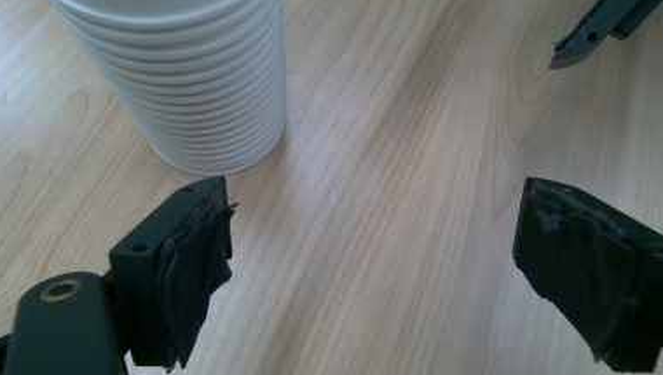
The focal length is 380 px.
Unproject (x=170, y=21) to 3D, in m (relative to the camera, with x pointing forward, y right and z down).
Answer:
(0.102, -0.043, -0.044)

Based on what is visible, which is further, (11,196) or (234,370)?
(11,196)

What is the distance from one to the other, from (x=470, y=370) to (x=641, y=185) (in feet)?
0.467

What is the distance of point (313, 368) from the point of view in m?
0.155

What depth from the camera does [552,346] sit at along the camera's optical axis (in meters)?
0.166

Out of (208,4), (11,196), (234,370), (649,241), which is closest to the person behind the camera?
(649,241)

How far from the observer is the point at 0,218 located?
0.558 ft

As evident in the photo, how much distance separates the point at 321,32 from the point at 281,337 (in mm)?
172

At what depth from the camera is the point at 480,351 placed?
0.534 ft

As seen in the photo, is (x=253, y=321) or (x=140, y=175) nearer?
(x=253, y=321)

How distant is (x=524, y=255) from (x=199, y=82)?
4.36 inches

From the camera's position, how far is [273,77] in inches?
6.01

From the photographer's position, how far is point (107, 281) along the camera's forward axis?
0.229 ft

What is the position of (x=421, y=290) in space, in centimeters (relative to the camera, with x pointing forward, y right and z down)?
(17.1, 4.1, 4.7)

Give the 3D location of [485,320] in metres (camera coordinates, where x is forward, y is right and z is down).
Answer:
(0.168, 0.070, 0.060)

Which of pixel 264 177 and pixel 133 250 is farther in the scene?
pixel 264 177

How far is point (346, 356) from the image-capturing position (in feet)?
0.518

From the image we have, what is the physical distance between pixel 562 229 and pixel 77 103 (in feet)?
0.727

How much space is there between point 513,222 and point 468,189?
1.08 inches

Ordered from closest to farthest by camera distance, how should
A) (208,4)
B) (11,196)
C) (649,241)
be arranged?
1. (649,241)
2. (208,4)
3. (11,196)

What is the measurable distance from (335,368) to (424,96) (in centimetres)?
14.9

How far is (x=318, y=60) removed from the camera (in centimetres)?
22.0

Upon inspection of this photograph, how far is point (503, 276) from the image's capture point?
0.580 feet
